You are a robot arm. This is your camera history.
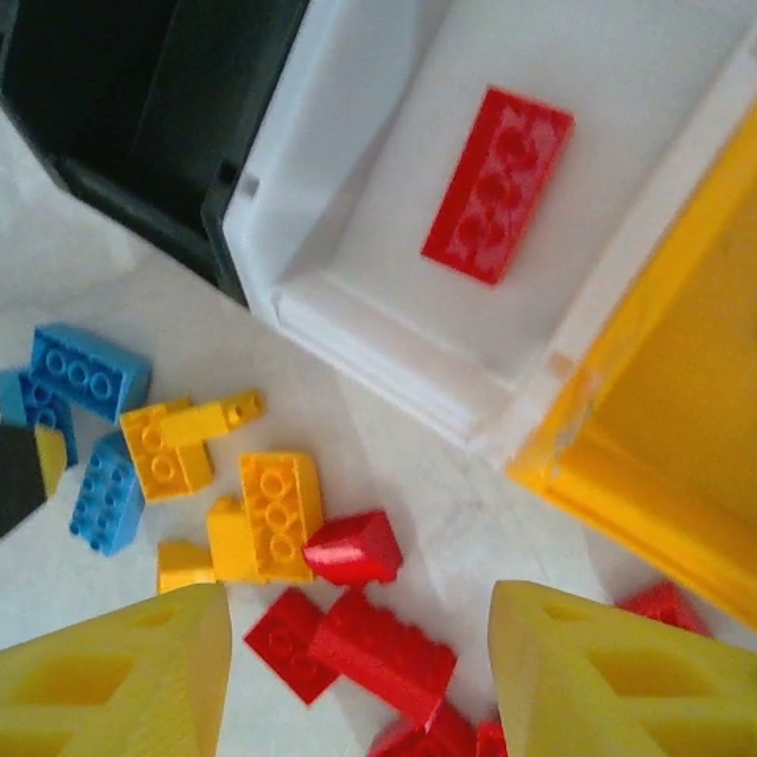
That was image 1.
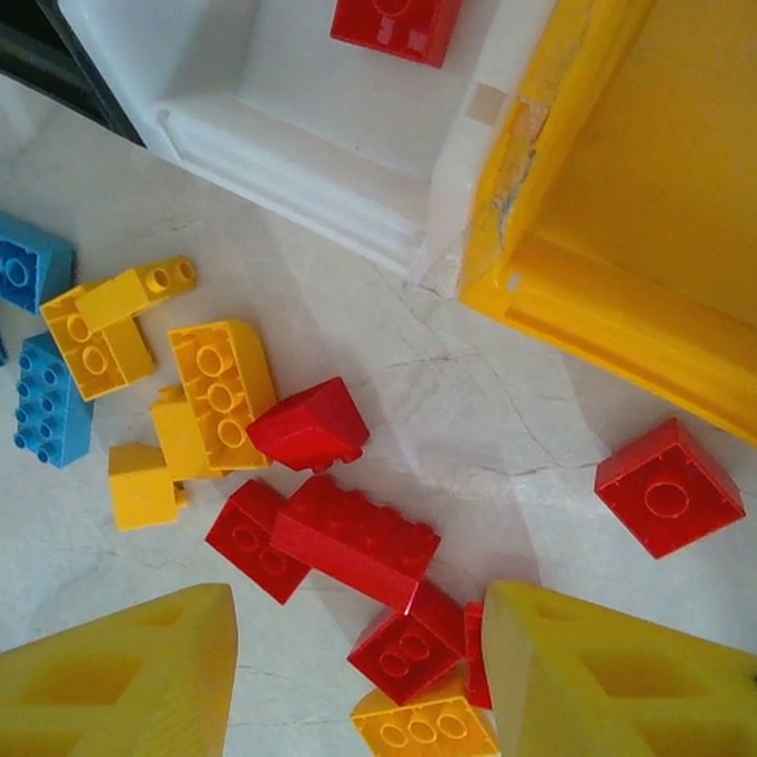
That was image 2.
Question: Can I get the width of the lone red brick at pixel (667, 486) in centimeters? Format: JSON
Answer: {"value_cm": 3.5}

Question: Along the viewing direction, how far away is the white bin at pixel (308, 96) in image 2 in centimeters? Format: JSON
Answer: {"value_cm": 21.8}

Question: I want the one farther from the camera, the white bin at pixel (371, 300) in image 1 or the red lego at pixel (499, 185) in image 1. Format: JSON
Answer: {"value": "white bin"}

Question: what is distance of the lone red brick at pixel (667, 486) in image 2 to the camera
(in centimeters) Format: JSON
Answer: {"value_cm": 19.6}

